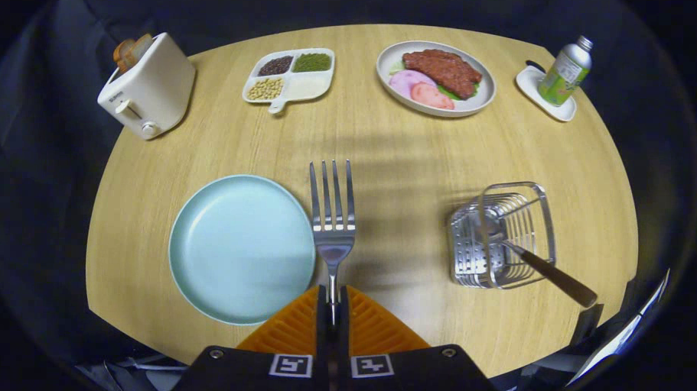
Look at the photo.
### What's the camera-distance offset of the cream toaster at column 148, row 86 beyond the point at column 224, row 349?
21.4 centimeters

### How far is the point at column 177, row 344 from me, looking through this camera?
23.9 centimeters

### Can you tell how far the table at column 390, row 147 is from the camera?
32.9 centimeters

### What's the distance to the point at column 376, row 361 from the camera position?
6.5 centimeters

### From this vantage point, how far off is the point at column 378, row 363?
6.4 centimeters

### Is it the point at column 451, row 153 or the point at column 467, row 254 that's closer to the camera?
the point at column 467, row 254

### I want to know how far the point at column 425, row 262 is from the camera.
26.7 centimeters

